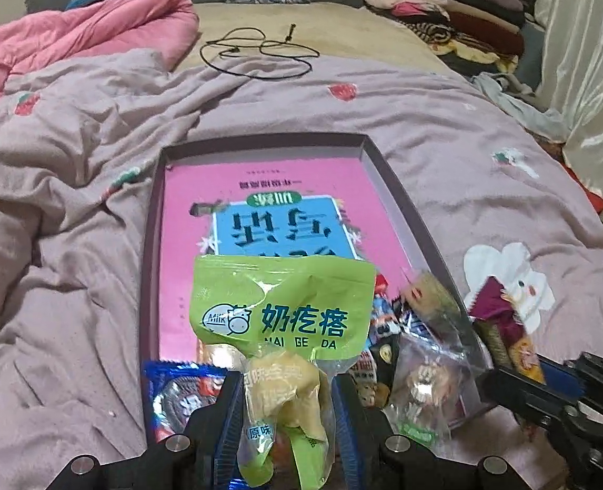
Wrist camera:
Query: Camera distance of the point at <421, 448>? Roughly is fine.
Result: 0.07 meters
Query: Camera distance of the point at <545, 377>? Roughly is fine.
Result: 0.12 meters
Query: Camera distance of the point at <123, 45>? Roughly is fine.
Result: 0.56 meters
